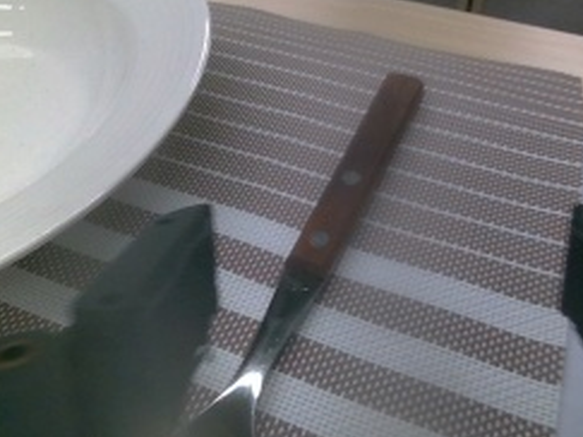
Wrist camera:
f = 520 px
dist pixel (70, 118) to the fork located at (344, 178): 10.4 cm
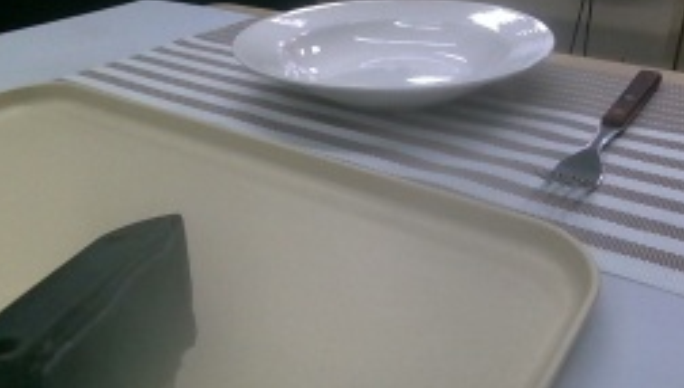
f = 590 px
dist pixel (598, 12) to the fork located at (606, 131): 122.9 cm
